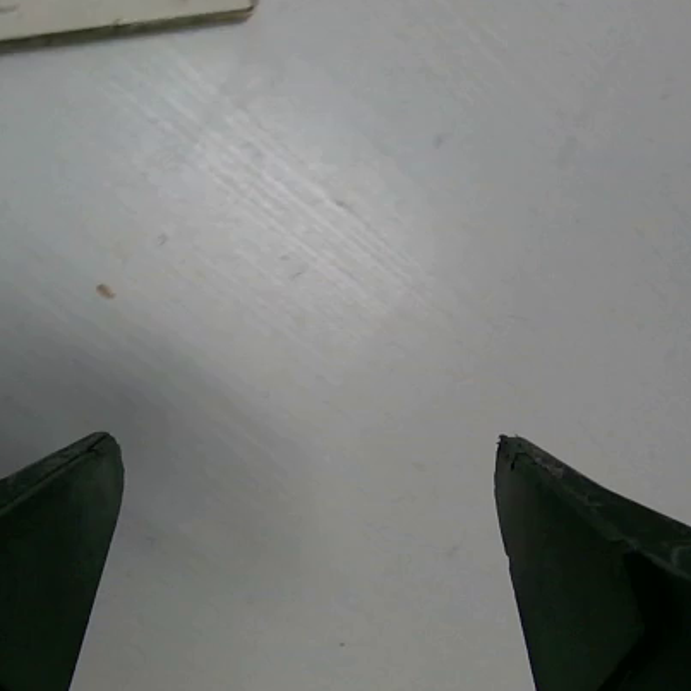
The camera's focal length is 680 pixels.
[request] From the wrist camera view, how far is the grey flat palette from the fingertips?
[reply] approximately 18.9 centimeters
